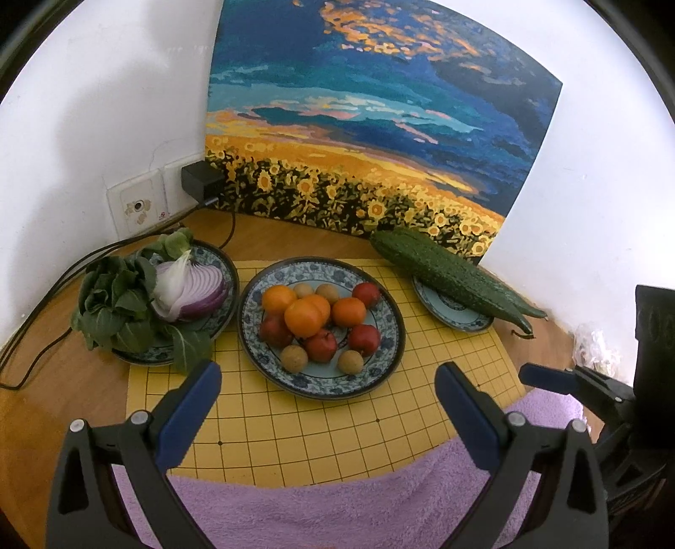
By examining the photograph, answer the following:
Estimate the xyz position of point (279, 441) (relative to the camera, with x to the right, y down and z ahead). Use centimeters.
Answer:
(-3.9, 12.7, 18.6)

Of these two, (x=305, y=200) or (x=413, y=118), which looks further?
(x=305, y=200)

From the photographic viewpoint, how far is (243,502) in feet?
0.447

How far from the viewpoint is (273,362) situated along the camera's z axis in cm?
22.6

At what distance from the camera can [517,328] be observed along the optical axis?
0.344 metres

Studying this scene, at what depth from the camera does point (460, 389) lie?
3.26 inches

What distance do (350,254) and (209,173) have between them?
0.237 m

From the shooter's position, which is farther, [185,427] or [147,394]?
[147,394]

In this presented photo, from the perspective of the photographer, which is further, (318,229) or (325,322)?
(318,229)

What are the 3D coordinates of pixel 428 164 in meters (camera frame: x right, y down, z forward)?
(0.142, -0.173, 0.309)

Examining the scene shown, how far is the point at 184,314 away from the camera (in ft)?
0.648

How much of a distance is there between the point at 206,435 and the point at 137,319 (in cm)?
11.2

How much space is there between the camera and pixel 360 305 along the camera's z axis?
0.848 feet

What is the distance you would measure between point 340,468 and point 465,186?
15.23 inches

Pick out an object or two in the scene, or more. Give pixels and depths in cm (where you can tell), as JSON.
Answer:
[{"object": "big blue-patterned plate", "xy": [382, 351], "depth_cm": 25.8}, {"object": "little plate", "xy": [458, 323], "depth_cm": 30.9}, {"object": "yellow grid mat", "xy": [321, 427], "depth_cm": 20.2}, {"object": "sunflower painting", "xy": [371, 127], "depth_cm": 28.5}, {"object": "red onion", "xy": [192, 289], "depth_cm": 20.8}, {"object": "smaller plate", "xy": [226, 264]}]

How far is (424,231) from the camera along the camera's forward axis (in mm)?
385

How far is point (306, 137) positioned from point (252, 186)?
0.111 metres

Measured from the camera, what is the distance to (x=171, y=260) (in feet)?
0.845
